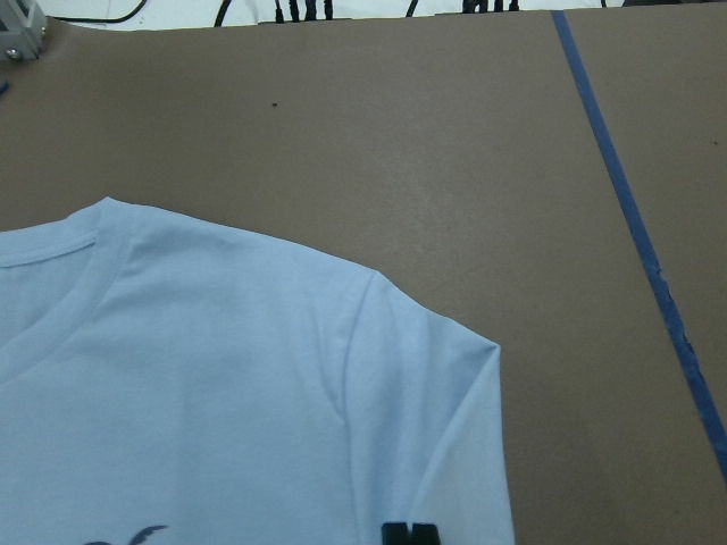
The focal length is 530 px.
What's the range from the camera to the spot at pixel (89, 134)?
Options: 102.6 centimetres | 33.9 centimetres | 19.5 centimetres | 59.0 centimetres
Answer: 33.9 centimetres
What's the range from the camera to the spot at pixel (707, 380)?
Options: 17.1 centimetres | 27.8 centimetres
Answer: 27.8 centimetres
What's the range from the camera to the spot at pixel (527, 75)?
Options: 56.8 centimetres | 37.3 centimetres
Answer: 37.3 centimetres
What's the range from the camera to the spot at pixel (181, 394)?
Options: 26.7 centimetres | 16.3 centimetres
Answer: 26.7 centimetres
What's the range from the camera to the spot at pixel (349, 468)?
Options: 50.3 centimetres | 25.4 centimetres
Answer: 25.4 centimetres
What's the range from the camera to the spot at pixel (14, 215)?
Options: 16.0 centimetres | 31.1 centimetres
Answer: 31.1 centimetres
